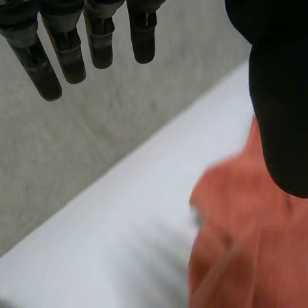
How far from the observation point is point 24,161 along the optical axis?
24.89 inches

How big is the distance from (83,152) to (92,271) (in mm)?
383

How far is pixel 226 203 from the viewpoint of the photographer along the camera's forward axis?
340mm

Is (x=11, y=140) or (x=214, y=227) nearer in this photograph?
(x=214, y=227)

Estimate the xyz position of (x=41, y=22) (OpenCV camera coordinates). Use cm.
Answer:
(-27.7, -32.2, 61.9)

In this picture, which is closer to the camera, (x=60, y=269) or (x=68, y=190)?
(x=60, y=269)

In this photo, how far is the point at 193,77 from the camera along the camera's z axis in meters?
0.846

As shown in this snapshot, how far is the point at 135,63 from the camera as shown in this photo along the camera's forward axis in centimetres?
74.4

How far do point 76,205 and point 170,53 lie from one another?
532 mm

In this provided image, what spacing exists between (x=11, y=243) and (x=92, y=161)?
28.9 cm

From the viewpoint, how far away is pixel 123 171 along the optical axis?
2.176 feet

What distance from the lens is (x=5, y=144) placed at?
60.8 centimetres

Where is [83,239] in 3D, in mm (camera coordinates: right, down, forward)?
(-130, 159, 470)

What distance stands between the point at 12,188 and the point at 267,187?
1.901 feet

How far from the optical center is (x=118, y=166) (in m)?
0.724

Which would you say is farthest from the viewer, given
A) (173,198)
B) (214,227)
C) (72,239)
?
(72,239)

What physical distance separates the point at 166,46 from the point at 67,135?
0.405 meters

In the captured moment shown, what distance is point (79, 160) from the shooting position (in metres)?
0.697

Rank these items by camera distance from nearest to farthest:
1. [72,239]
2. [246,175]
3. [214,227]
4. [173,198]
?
[214,227], [246,175], [173,198], [72,239]

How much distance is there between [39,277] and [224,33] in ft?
2.937

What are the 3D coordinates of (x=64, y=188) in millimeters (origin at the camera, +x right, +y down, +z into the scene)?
(-243, 94, 685)

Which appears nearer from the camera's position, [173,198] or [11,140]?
[173,198]

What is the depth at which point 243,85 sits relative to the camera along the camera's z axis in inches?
28.60
